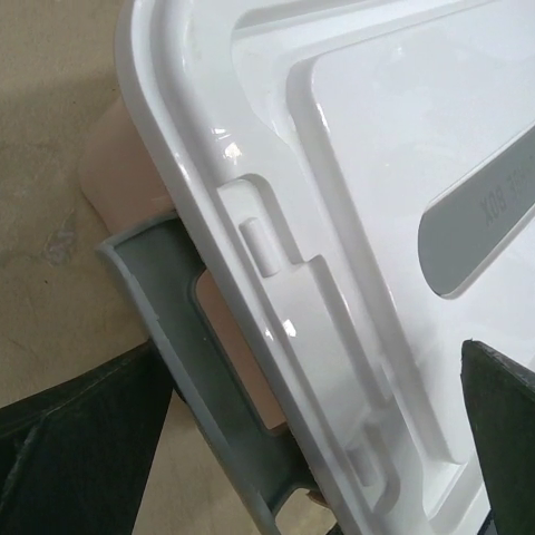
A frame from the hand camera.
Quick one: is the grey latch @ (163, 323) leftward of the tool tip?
Yep.
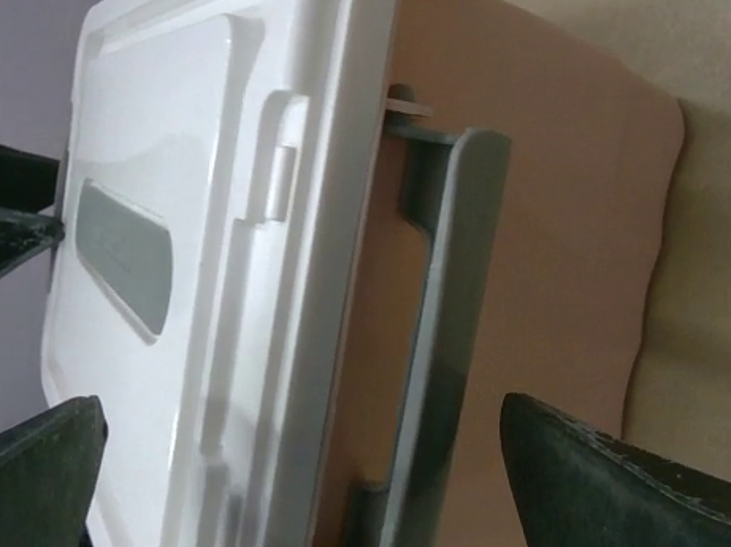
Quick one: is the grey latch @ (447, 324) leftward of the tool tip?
Nope.
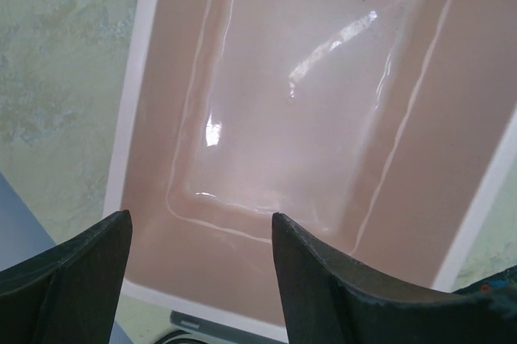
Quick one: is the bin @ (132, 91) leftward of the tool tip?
Yep.
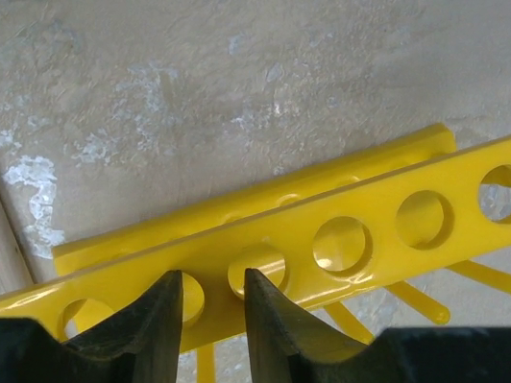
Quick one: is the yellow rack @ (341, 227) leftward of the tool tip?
Nope.
